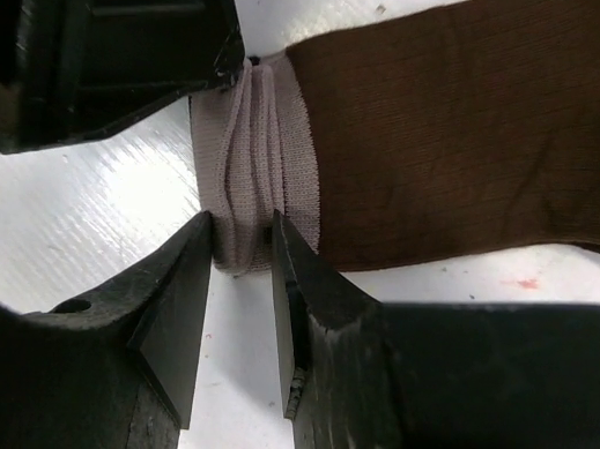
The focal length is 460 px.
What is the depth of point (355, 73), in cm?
14.9
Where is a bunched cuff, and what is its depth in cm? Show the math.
Pixel: (260, 149)
Opposite edges: (196, 176), (314, 153)
Size in pixels = √((314 - 196)² + (176 - 153)²) = 120 px
Actual size ≈ 4.0 cm
Depth = focal length × actual size / size in pixels = 460 × 4.0 / 120 = 15.3 cm
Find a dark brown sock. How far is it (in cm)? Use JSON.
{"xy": [456, 104], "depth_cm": 14.5}
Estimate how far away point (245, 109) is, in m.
0.15
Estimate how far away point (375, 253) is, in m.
0.15
